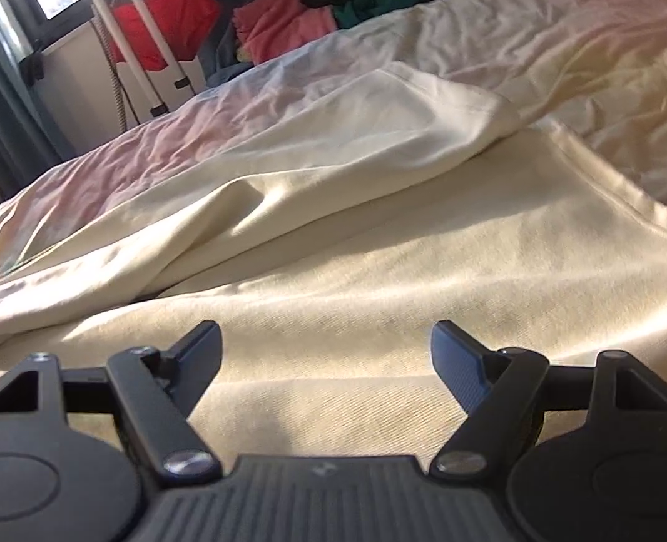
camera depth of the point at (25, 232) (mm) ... 585
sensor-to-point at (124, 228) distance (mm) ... 484
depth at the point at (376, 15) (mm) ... 1130
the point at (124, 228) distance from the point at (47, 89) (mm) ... 1601
